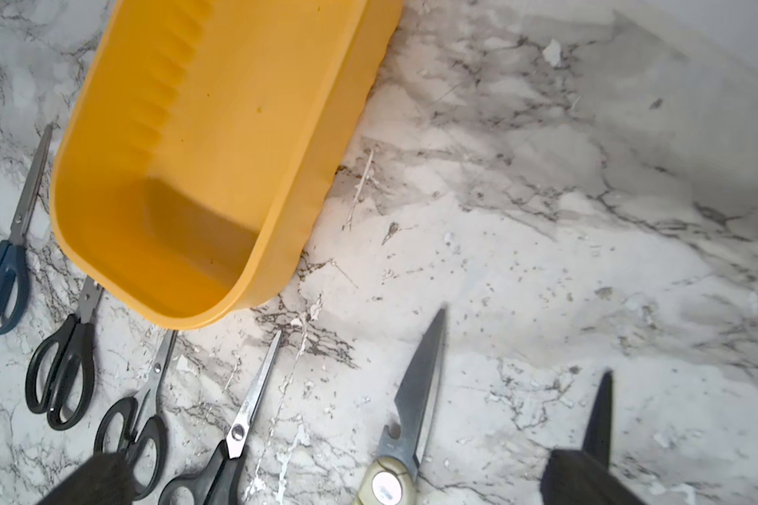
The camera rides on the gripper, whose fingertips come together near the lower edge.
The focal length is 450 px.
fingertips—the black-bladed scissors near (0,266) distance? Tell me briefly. About 39.2 centimetres.
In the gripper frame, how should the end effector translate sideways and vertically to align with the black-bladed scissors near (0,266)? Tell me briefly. Shift 27.5 centimetres left and 10.6 centimetres down.
